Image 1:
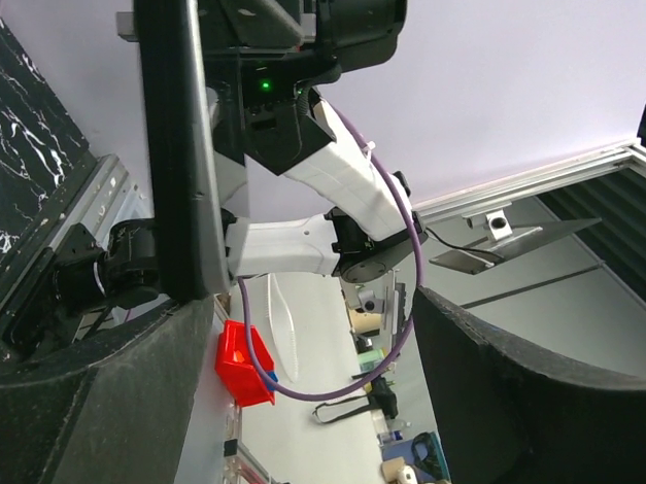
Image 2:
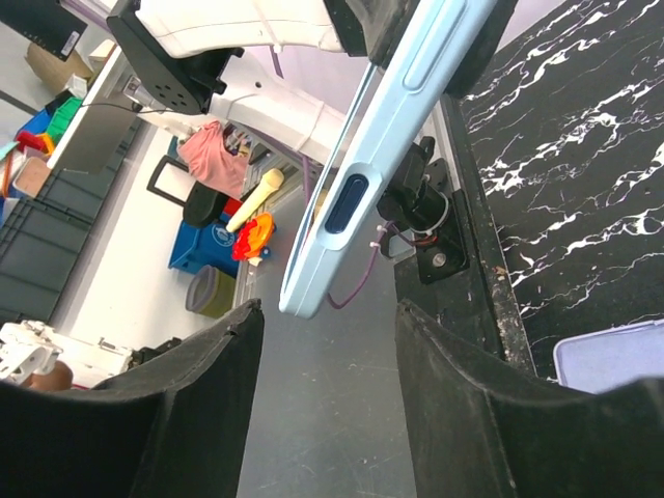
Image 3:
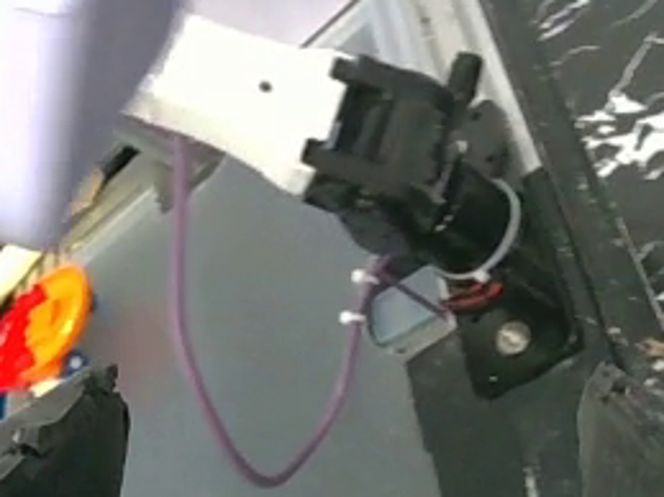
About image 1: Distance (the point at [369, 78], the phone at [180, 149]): 60.2 centimetres
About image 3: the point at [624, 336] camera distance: 51.0 centimetres
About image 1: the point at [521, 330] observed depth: 268.9 centimetres
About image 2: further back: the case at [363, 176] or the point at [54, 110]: The point at [54, 110]
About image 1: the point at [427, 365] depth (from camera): 13.3 centimetres
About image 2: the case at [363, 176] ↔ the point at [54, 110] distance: 306.1 centimetres
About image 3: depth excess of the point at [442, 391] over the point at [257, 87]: 8.3 centimetres
